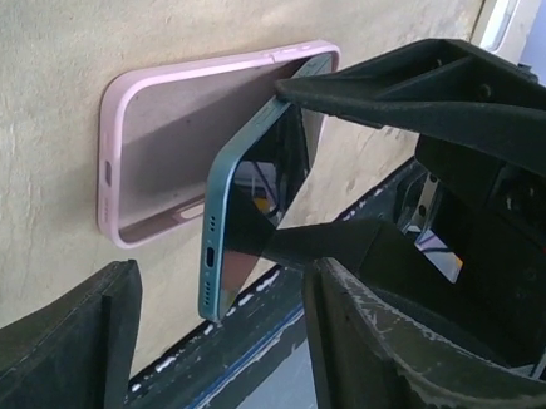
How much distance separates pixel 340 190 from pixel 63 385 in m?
0.345

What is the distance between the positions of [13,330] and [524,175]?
0.195 metres

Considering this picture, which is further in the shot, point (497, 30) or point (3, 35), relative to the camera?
point (497, 30)

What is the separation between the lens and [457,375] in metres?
0.074

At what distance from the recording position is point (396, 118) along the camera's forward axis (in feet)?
0.646

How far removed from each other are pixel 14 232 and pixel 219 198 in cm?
7.6

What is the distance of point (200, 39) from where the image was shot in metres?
0.218

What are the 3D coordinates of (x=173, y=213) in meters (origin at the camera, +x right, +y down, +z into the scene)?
(-0.046, 0.004, 0.248)

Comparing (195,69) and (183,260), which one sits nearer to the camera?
(195,69)

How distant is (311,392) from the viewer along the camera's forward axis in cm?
57.3

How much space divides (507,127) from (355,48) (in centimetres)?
16.9

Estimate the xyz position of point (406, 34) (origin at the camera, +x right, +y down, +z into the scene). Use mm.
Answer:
(95, -122, 384)

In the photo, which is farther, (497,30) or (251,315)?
(497,30)

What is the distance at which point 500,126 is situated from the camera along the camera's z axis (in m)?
0.183

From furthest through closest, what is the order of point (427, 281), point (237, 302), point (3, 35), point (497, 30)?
1. point (497, 30)
2. point (237, 302)
3. point (427, 281)
4. point (3, 35)

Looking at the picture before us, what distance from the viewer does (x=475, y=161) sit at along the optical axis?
0.228 meters

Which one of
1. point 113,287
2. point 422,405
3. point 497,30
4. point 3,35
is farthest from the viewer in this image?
point 497,30

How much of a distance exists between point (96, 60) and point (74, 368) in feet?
0.399

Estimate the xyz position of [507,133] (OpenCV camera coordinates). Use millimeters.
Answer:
(78, -24, 182)

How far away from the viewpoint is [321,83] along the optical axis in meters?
0.214

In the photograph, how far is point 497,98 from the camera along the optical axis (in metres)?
0.204

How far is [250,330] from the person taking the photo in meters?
0.384

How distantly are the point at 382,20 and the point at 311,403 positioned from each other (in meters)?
0.414
